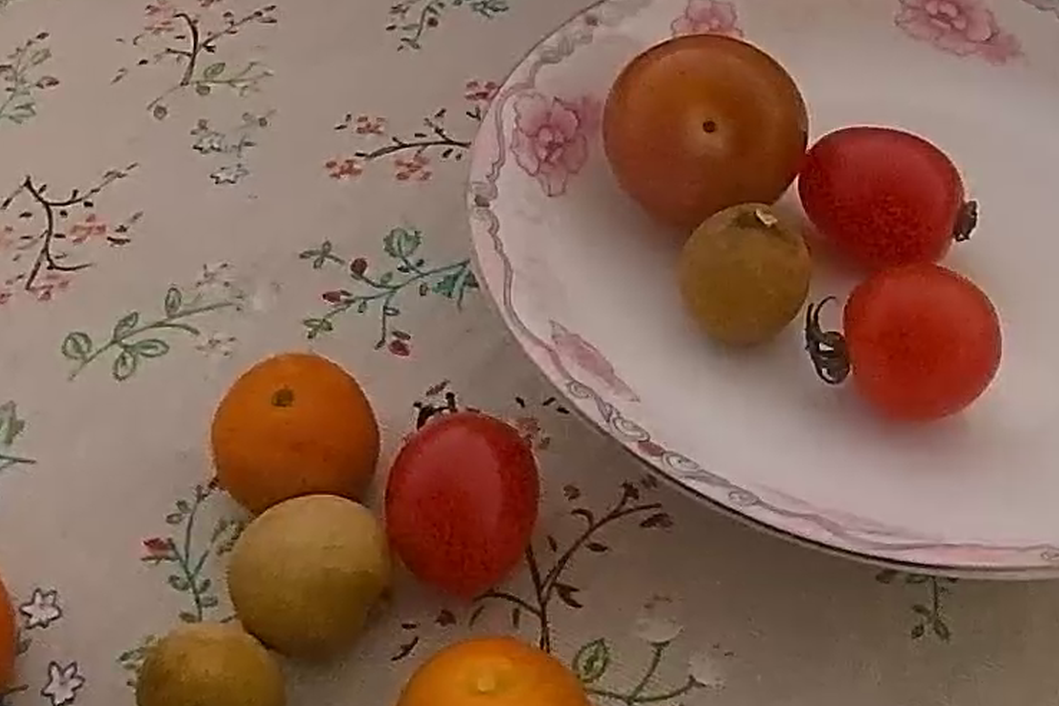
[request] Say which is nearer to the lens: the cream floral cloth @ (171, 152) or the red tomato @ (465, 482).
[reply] The red tomato.
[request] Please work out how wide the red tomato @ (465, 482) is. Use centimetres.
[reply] 2.6cm.
